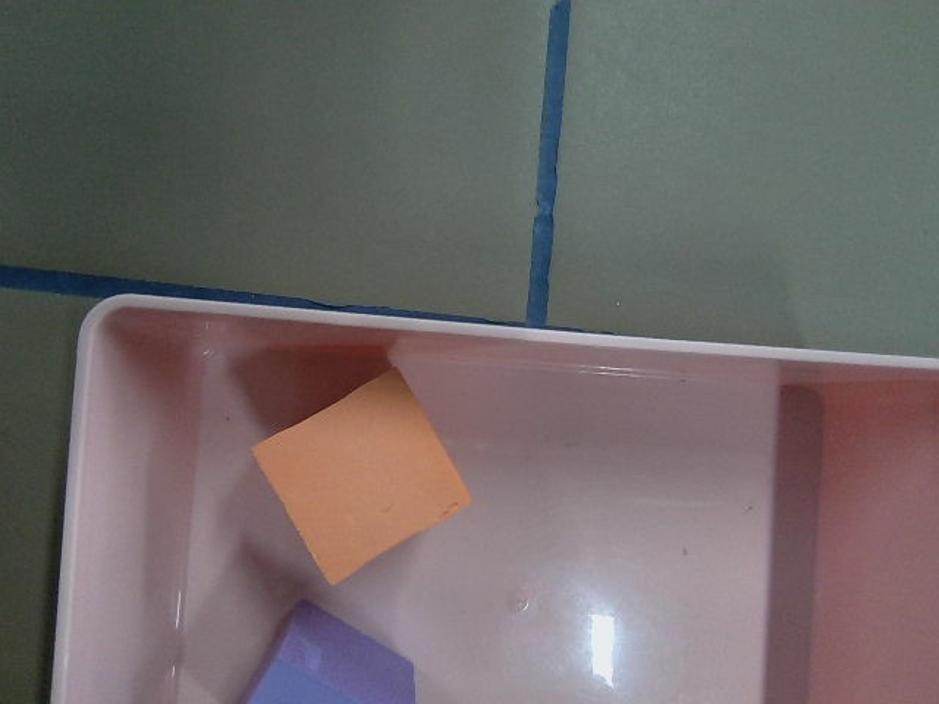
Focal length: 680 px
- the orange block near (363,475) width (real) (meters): 0.06
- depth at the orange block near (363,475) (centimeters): 26
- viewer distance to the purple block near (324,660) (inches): 11
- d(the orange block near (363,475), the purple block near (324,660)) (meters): 0.08
